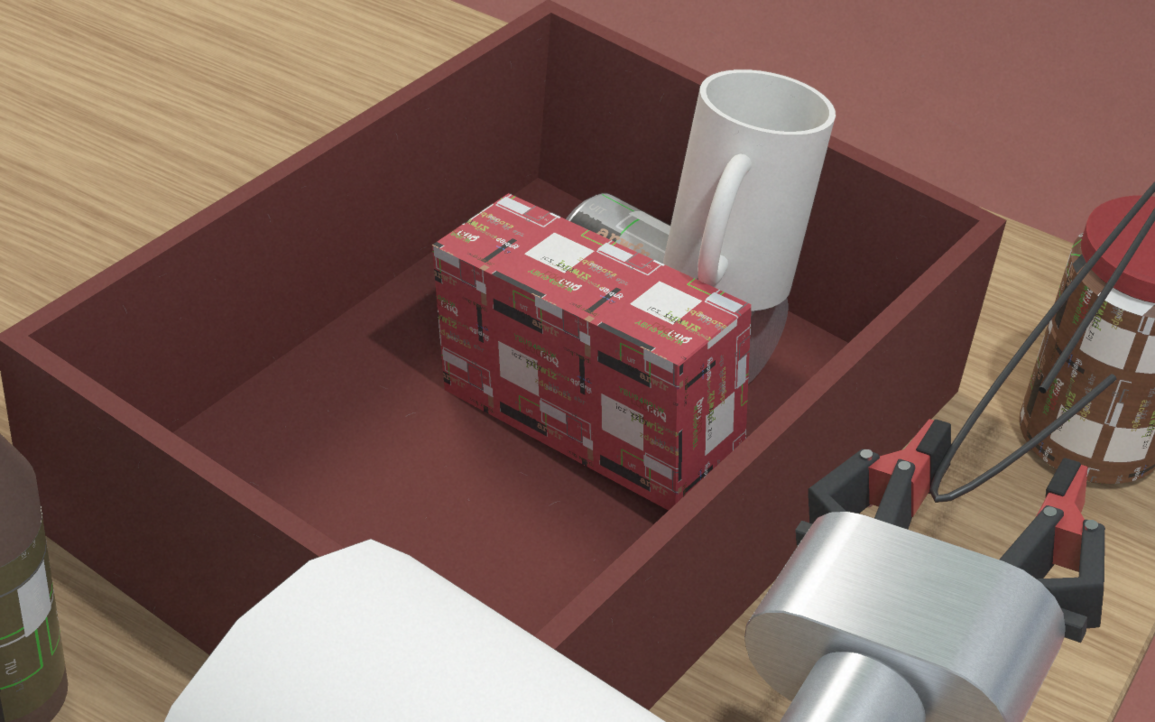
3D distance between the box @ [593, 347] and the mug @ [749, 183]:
11 centimetres.
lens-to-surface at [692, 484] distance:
96 centimetres.
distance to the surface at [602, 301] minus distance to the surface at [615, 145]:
-19 centimetres.
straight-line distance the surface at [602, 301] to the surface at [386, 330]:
18 centimetres.
